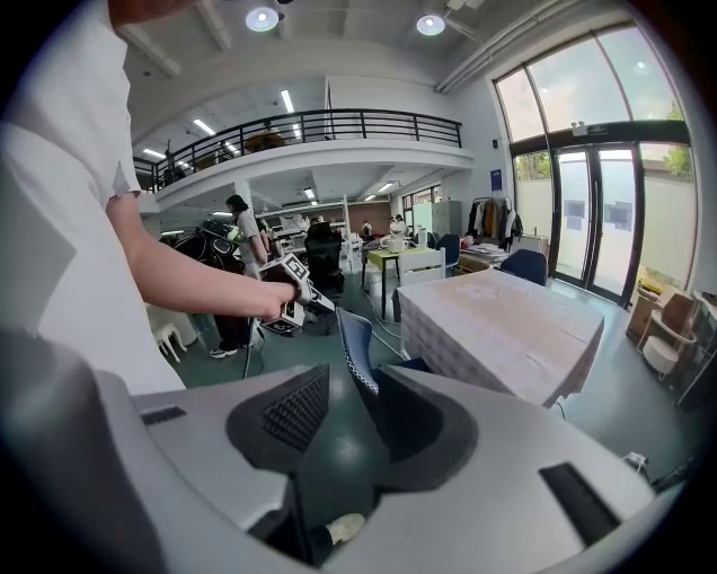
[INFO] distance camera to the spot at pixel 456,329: 18.7 in
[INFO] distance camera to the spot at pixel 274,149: 98.0 in
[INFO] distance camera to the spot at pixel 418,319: 25.4 in
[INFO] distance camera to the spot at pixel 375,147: 110.5 in
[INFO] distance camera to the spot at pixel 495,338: 15.9 in
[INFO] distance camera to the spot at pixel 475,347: 15.5 in
